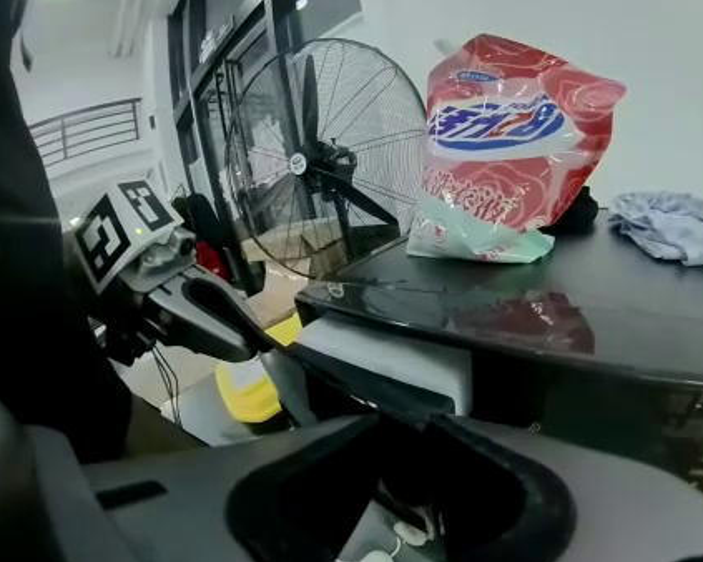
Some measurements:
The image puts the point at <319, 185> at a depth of 82.8 centimetres.
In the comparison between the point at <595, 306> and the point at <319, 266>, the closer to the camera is the point at <595, 306>.
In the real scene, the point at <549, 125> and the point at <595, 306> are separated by 16.6 centimetres, point to point.
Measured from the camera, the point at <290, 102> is 156.5 centimetres away.
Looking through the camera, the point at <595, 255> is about 16.8 centimetres away.
